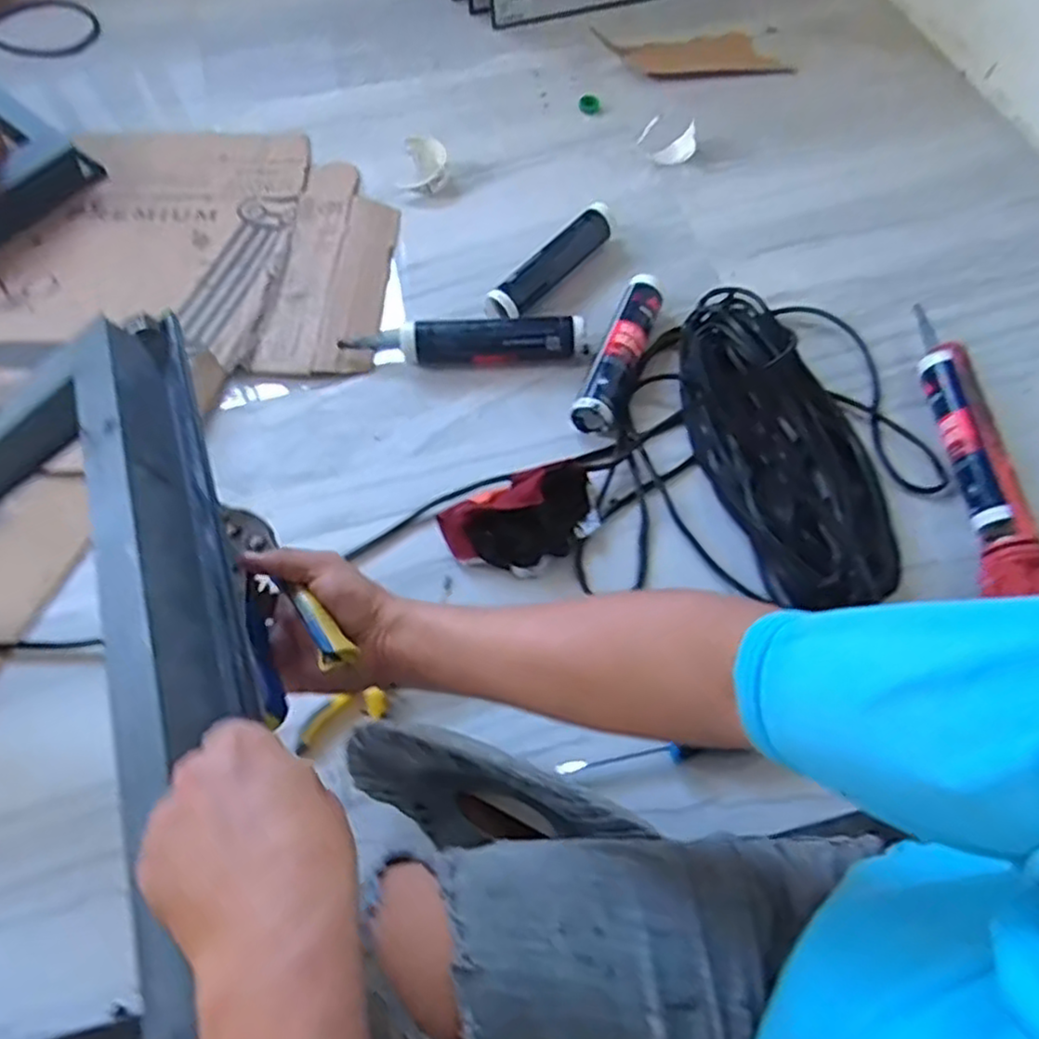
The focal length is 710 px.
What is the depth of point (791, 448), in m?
0.733
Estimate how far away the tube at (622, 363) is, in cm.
82.6
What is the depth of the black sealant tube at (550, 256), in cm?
88.7
